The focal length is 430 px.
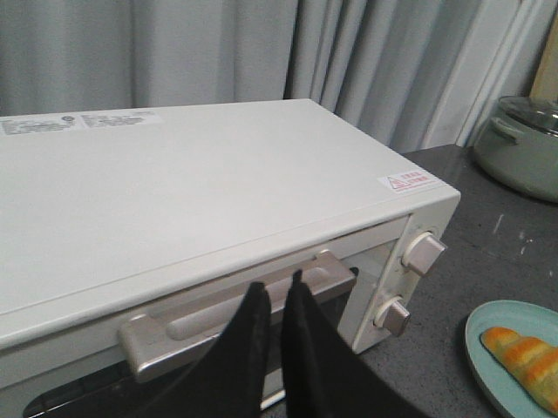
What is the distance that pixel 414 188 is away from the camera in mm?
337

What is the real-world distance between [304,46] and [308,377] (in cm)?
59.6

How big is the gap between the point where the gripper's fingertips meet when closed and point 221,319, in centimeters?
10.5

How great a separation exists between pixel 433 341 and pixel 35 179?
1.361 feet

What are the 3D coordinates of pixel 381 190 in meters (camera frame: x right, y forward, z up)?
(0.077, 0.323, 0.001)

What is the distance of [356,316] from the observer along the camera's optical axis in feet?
1.199

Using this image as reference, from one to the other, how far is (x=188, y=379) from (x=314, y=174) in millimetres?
262

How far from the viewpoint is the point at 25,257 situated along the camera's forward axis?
199mm

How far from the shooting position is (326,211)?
0.284m

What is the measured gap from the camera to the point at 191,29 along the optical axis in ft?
1.640

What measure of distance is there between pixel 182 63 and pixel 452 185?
1.756ft

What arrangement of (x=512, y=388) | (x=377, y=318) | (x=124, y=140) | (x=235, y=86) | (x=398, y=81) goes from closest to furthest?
(x=124, y=140) < (x=377, y=318) < (x=512, y=388) < (x=235, y=86) < (x=398, y=81)

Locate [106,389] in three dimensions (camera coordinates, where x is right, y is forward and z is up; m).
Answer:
(-0.088, 0.222, -0.101)

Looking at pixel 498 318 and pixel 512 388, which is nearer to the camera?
pixel 512 388

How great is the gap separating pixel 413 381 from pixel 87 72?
465 mm

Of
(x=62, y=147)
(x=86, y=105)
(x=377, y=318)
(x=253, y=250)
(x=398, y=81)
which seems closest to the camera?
(x=253, y=250)

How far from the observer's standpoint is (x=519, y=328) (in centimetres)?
49.4

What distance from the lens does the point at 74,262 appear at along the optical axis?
20.2 centimetres

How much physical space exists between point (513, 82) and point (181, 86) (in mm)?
822

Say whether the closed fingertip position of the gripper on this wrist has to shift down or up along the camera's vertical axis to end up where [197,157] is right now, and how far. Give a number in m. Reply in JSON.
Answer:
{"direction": "up", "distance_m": 0.058}

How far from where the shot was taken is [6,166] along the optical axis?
0.255m

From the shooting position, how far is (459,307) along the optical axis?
0.525 metres

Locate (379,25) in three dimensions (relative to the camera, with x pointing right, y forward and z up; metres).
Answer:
(0.155, 0.672, 0.258)

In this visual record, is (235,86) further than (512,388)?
Yes

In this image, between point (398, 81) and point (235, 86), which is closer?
point (235, 86)

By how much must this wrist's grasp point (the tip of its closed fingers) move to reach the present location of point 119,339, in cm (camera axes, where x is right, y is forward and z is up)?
(-7.2, 8.0, -3.4)

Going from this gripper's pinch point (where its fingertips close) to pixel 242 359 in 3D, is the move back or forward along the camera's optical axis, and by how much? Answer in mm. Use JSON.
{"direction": "back", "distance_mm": 41}
